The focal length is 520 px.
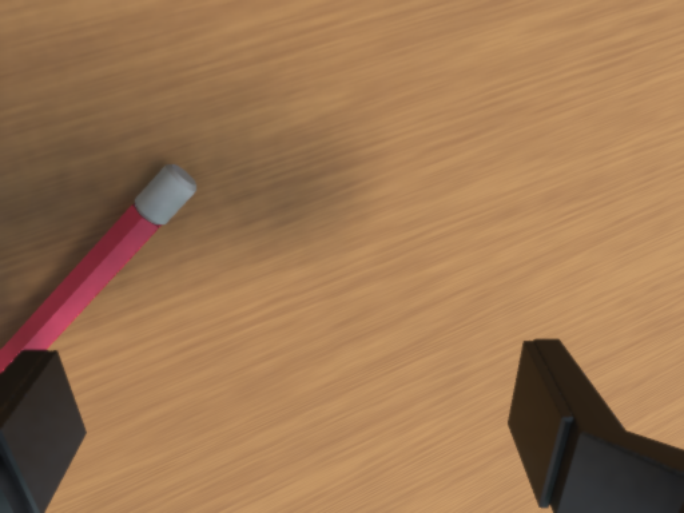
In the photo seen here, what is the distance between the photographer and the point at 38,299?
0.13 metres

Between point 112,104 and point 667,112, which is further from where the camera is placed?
point 667,112

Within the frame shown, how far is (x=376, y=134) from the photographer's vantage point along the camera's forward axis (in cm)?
13.9

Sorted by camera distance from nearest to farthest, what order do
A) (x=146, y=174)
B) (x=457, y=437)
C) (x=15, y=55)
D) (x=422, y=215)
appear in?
(x=15, y=55) → (x=146, y=174) → (x=422, y=215) → (x=457, y=437)

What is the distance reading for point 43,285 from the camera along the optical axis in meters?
0.13

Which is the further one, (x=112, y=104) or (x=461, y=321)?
(x=461, y=321)

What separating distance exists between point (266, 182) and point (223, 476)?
0.13 m

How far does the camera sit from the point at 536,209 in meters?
0.18

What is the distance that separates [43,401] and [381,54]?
0.342 feet

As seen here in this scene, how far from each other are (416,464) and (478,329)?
90 mm

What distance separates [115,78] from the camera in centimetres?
10.6

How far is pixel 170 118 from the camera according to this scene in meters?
0.12

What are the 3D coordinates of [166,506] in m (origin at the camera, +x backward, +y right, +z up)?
(-0.197, -0.066, -0.094)

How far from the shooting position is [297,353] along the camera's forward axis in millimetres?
177

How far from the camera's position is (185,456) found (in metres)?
0.18

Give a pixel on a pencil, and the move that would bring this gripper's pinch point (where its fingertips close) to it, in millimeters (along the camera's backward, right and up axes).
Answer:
[103, 261], offset (-11, -45, 26)

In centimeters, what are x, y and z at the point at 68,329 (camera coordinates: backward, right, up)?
(-13.5, -7.1, -1.9)

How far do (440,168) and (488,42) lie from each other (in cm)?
3.7
